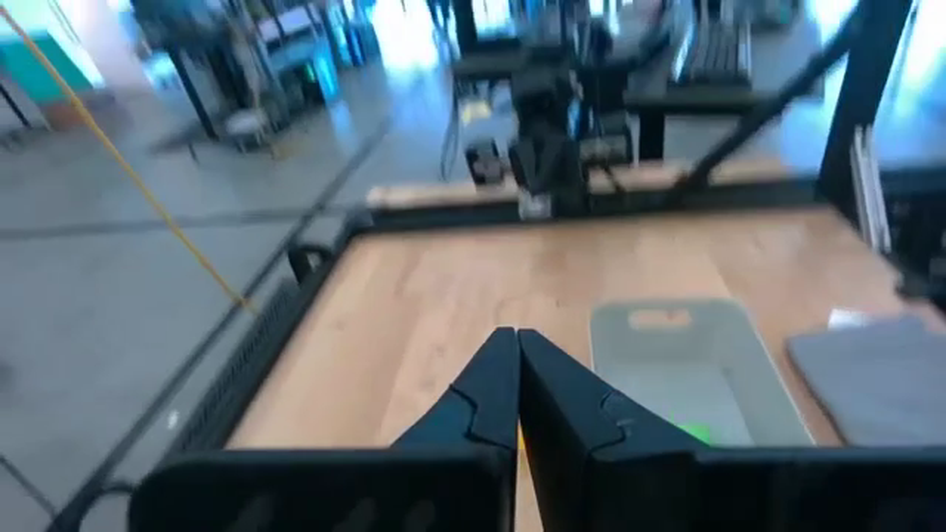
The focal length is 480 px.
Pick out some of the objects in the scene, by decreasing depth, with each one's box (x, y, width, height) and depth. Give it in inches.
1. black keyboard: [670, 22, 81, 65]; 41.3 in
2. gray cutting board: [590, 299, 221, 147]; 18.6 in
3. gray cutting board: [788, 316, 158, 130]; 16.4 in

